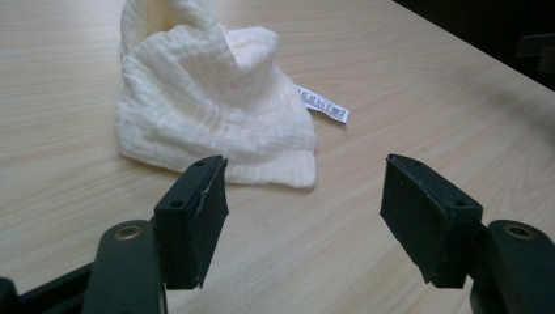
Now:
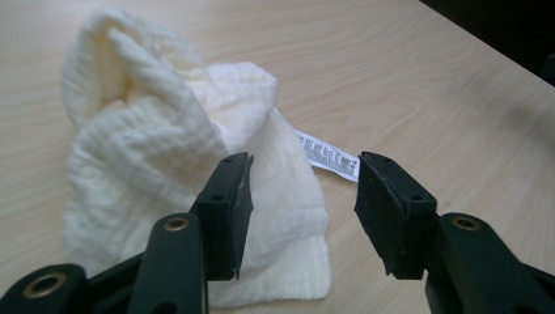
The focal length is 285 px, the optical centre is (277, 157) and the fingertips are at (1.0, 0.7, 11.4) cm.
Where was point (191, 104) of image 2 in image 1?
[213, 26]
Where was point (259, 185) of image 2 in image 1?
[262, 113]
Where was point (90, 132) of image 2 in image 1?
[141, 45]
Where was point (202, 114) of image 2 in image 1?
[220, 33]
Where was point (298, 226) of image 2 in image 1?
[291, 136]
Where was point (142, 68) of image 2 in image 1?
[180, 2]
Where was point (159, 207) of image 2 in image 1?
[186, 100]
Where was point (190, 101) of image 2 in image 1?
[212, 24]
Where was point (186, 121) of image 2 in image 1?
[209, 36]
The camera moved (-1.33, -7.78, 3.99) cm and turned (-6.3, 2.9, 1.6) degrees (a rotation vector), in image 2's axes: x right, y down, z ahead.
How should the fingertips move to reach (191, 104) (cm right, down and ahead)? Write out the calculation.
Match in image 1: (213, 26)
Lens distortion: small
Without the rotation = (213, 26) rotated by (6.3, -2.9, -1.6) degrees = (189, -14)
Parallax in y = -14 − 104 = -118 px
Pixels from centre = -14 − 157 = -171 px
Depth = (focal length × move down − pixels from centre × move ahead) / parallax = (285 × (-7.78) − (-171) × 3.99) / (-118) = (-2217.3 − (-682.29)) / (-118) = -1535.01 / (-118) = 13.0 cm
Right of the camera = (x − centre x) × depth / focal length = (191 − 277) × 13.0 / 285 = -3.9 cm
Down from the camera = (y − centre y) × depth / focal length = (104 − 157) × 13.0 / 285 = -2.4 cm
From the fingertips = (right, down, depth) − fingertips = (-3.9, -2.4, 13.0) − (1.0, 0.7, 11.4) = (-4.9, -3.1, 1.6) cm
Between the fingers? no
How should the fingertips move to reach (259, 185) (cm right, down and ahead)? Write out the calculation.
Match in image 1: (262, 113)
Lens distortion: small
Without the rotation = (262, 113) rotated by (6.3, -2.9, -1.6) degrees = (245, 81)
Parallax in y = 81 − 185 = -104 px
Pixels from centre = 81 − 157 = -76 px
Depth = (focal length × move down − pixels from centre × move ahead) / parallax = (285 × (-7.78) − (-76) × 3.99) / (-104) = (-2217.3 − (-303.24)) / (-104) = -1914.06 / (-104) = 18.4 cm
Right of the camera = (x − centre x) × depth / focal length = (259 − 277) × 18.4 / 285 = -1.2 cm
Down from the camera = (y − centre y) × depth / focal length = (185 − 157) × 18.4 / 285 = 1.8 cm
From the fingertips = (right, down, depth) − fingertips = (-1.2, 1.8, 18.4) − (1.0, 0.7, 11.4) = (-2.2, 1.1, 7.0) cm
Between the fingers? no
